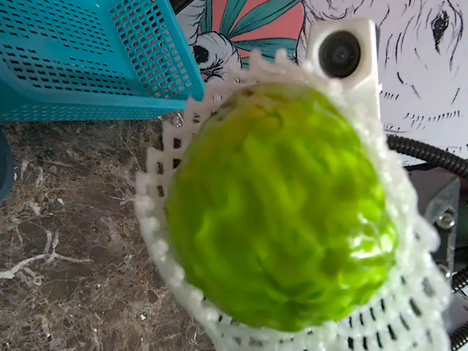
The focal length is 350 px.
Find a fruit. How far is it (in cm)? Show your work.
Location: (281, 228)
Endpoints: (224, 103), (326, 320)
Apparent size = sqrt((326 - 224)**2 + (320 - 103)**2) = 240 px
Real size ~ 6.2 cm
Distance from the camera = focal length * real size / apparent size = 350 * 6.2 / 240 = 9.0 cm
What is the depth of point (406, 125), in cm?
64.0
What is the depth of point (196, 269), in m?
0.10
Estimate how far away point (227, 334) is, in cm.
10.8
